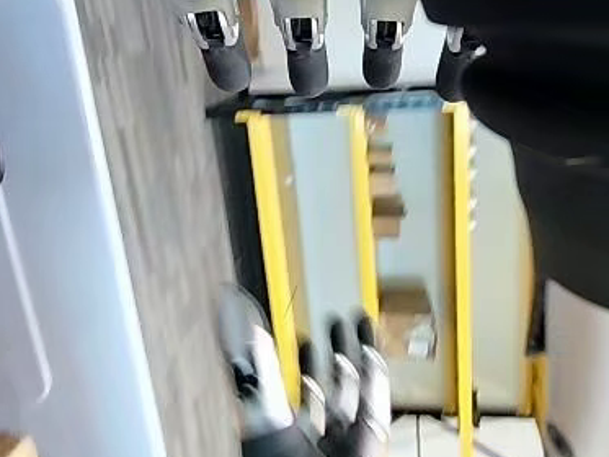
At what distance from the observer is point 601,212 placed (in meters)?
0.058

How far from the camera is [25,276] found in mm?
425

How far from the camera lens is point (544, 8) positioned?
0.167 ft

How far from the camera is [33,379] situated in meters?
0.447

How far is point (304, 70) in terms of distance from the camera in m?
0.190

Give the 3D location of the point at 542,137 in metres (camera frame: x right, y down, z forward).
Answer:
(0.028, -0.011, 0.058)

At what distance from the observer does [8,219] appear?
0.413 m

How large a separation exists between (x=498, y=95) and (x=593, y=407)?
0.151ft

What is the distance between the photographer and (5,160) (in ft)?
1.312

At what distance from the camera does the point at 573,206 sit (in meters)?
0.061

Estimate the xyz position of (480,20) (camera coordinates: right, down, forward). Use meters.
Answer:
(0.021, -0.025, 0.059)

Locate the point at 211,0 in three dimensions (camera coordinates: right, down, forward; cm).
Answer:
(-2.5, -6.1, 13.5)

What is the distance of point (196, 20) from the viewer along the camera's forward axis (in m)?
0.146
